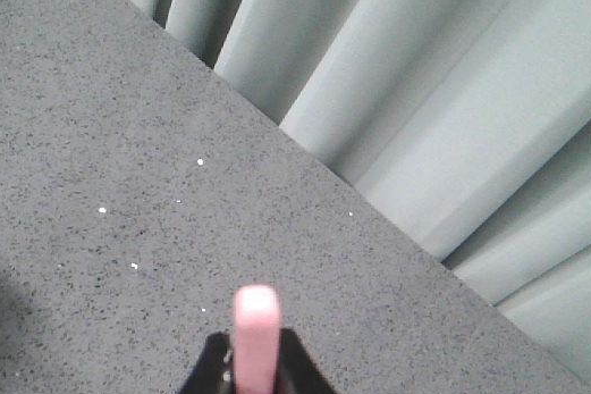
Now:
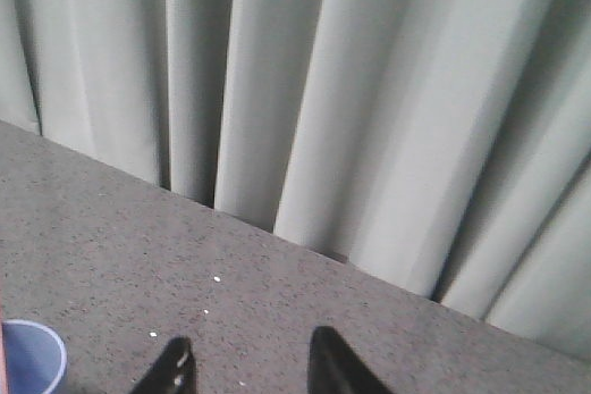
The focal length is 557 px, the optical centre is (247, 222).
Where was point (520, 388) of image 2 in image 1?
out of view
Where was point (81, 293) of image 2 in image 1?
[15, 124]
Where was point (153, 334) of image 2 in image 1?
[102, 210]
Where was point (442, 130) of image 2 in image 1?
[572, 62]
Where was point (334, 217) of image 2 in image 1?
[362, 131]
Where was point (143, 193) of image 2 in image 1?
[129, 19]
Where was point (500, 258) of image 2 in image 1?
[559, 247]
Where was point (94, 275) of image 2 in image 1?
[40, 105]
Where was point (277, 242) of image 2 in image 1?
[283, 139]
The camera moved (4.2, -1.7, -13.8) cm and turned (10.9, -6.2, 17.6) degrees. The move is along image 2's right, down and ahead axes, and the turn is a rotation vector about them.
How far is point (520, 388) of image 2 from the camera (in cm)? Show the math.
Match in image 1: out of view, so can't triangulate
Estimated depth: about 49.8 cm
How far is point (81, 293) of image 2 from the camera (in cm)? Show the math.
Match in image 1: (15, 124)
Lens distortion: small
With the camera's turn undone = (15, 124) rotated by (-10.9, 6.2, -17.6) degrees = (81, 293)
Disparity in x = 81 - 81 = 0 px, too small to triangulate
Estimated depth: about 53.8 cm
